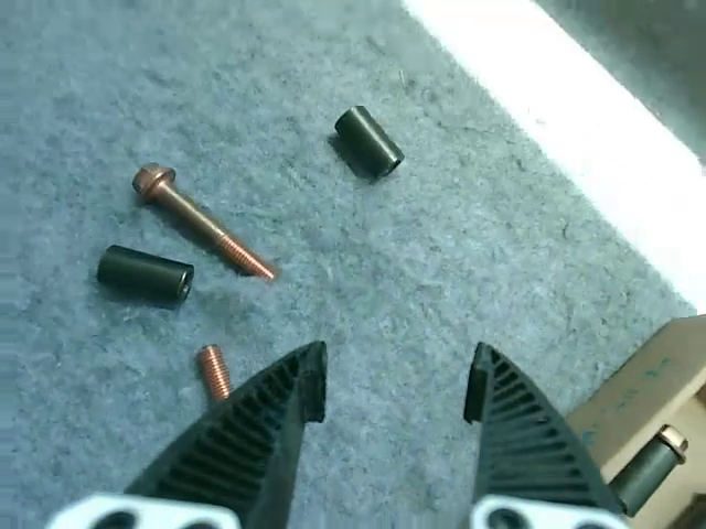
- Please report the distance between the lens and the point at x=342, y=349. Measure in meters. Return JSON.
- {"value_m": 0.229}
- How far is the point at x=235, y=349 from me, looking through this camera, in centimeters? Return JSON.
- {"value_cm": 22.1}
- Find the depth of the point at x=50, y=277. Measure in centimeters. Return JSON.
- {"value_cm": 21.5}
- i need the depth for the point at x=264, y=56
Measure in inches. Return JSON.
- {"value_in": 10.2}
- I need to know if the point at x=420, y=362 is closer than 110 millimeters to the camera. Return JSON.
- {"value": false}
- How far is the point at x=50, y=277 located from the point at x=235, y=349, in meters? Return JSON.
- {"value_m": 0.085}
